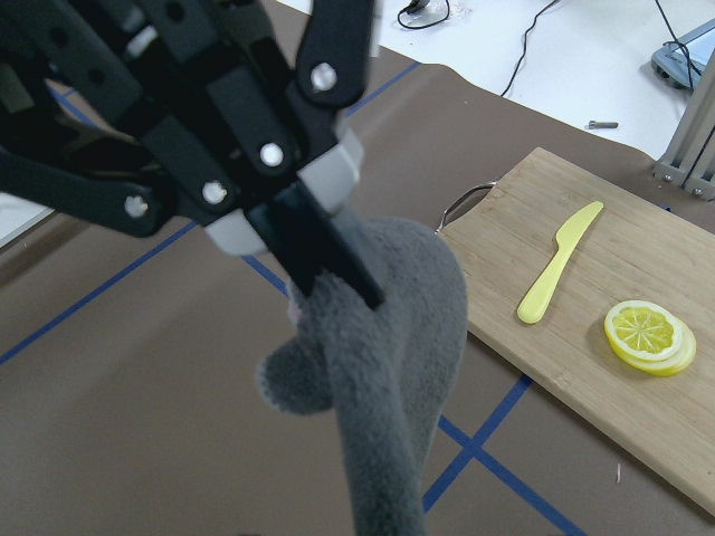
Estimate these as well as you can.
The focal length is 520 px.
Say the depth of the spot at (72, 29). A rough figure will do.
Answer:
4 inches
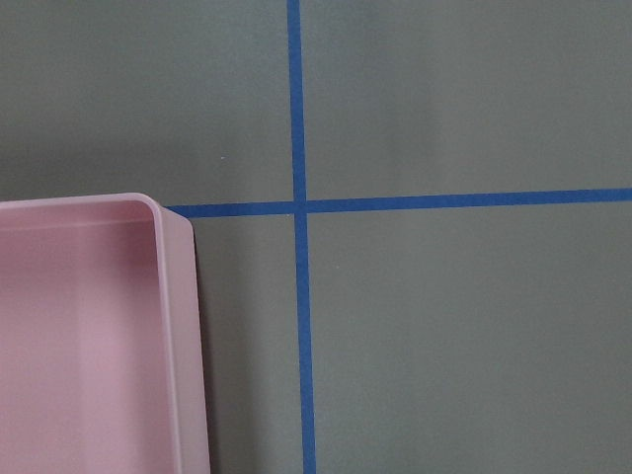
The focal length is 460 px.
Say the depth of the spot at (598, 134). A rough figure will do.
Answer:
14 inches
